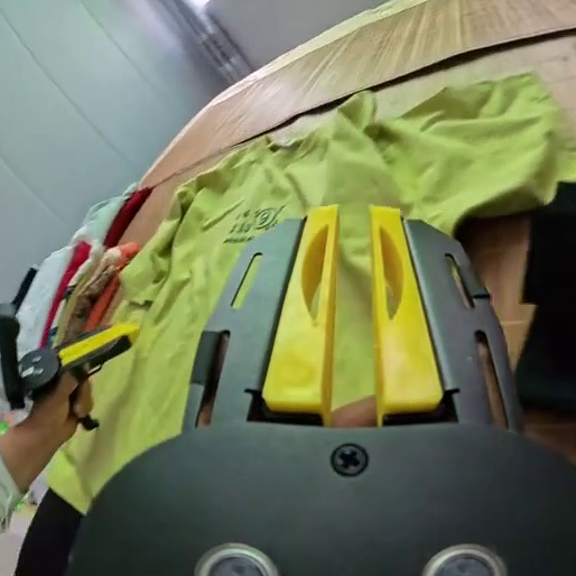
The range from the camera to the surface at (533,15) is 272 mm.
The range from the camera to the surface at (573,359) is 121 mm.
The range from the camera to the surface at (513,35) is 281 mm.
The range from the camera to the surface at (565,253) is 111 mm.
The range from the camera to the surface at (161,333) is 443 mm.
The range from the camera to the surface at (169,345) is 406 mm.
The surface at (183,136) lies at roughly 1385 mm from the camera.
